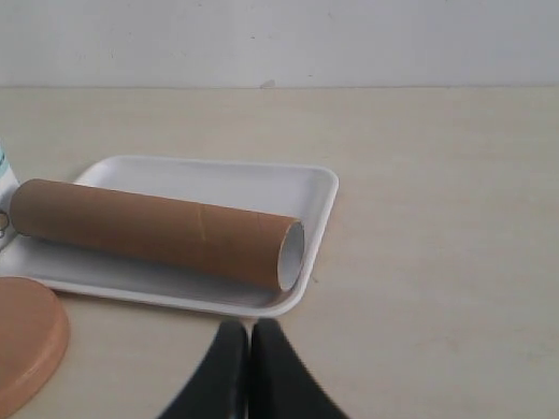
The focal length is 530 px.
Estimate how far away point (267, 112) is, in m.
0.655
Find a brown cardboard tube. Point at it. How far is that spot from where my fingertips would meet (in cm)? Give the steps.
Where the fingertips would meet: pixel (250, 356), depth ~ 12.0 cm
Brown cardboard tube: pixel (256, 248), depth ~ 35.3 cm
Forward = object depth - fingertip depth = 35.3 - 12.0 = 23.3 cm
Right of the fingertips ~ 0.3 cm
Down from the fingertips ~ -1.0 cm
Straight-line distance = sqrt(forward**2 + right**2 + down**2) = sqrt(23.3**2 + 0.3**2 + (-1.0)**2) = 23.3 cm
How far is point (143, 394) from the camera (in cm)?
33.3
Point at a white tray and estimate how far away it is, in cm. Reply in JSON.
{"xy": [296, 190], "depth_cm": 49.3}
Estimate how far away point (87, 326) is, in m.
0.389
